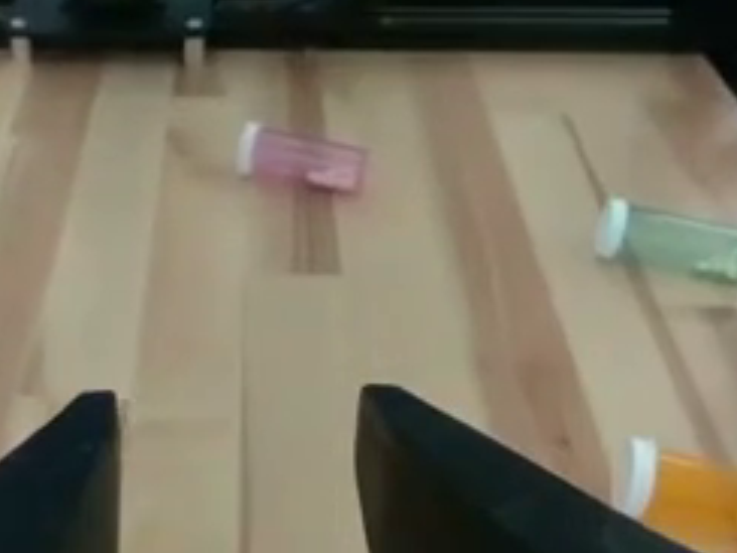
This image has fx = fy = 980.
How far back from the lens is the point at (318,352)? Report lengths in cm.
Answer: 41.0 cm
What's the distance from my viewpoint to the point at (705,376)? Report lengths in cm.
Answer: 42.7 cm
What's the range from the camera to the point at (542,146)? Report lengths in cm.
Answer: 55.2 cm
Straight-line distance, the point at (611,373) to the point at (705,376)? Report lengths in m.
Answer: 0.036 m
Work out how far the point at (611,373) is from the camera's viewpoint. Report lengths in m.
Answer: 0.422 m
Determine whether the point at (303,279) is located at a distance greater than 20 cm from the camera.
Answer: yep
